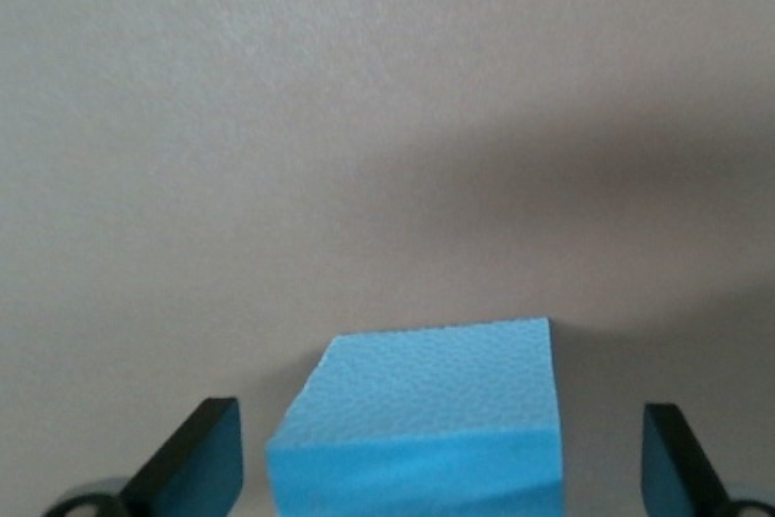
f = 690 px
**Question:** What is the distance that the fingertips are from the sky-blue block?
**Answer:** Around 3.8 cm.

